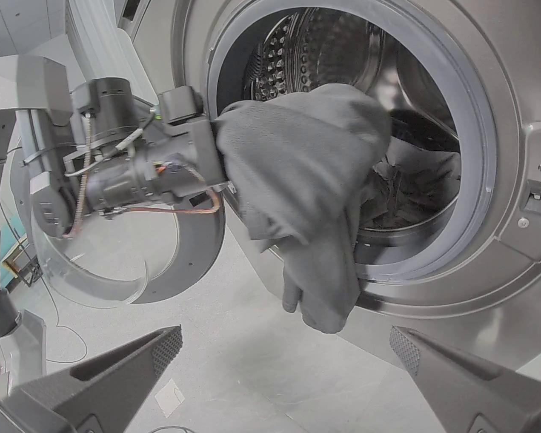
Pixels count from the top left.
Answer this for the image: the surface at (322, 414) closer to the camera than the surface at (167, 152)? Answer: nope
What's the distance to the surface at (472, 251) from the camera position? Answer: 13.8cm
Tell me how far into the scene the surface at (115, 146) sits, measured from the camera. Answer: 17.7cm
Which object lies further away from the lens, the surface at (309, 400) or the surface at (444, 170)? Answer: the surface at (309, 400)
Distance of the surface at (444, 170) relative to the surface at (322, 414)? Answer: 52.6cm
